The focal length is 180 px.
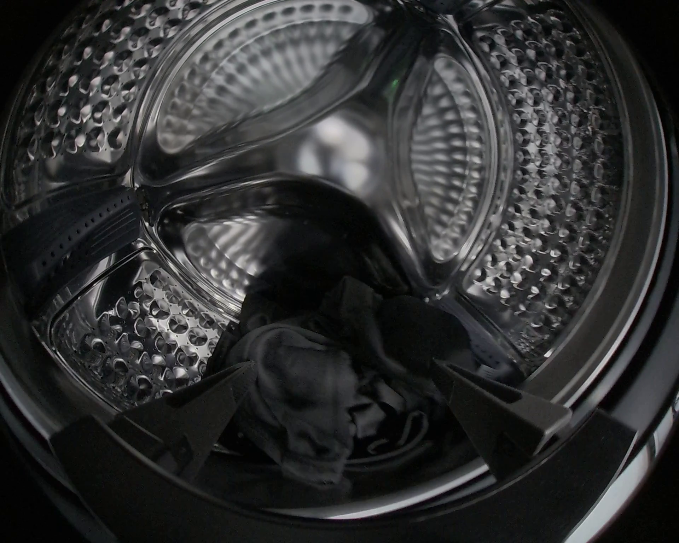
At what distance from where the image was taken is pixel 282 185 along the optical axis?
168 millimetres

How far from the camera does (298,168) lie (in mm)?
161

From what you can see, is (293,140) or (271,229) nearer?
(293,140)

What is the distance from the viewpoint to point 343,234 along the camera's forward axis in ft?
0.655

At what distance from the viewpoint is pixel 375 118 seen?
141 millimetres

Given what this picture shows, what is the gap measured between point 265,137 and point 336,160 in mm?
72

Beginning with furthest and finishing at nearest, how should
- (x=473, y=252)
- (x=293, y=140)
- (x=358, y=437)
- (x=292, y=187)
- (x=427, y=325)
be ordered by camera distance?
1. (x=473, y=252)
2. (x=292, y=187)
3. (x=293, y=140)
4. (x=427, y=325)
5. (x=358, y=437)

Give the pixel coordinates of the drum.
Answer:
(559, 177)

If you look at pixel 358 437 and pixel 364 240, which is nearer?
pixel 358 437

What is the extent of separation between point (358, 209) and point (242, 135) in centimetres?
14.0

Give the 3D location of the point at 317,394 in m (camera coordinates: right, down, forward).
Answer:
(-0.012, 0.067, 0.087)

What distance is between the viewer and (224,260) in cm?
20.7

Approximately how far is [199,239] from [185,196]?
56 millimetres

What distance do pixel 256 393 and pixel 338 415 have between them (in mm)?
52

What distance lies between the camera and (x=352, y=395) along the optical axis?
0.311 ft

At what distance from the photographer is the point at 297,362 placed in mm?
100

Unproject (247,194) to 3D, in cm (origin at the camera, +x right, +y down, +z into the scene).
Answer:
(-9.5, -7.9, 17.1)

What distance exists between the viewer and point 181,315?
0.552 feet
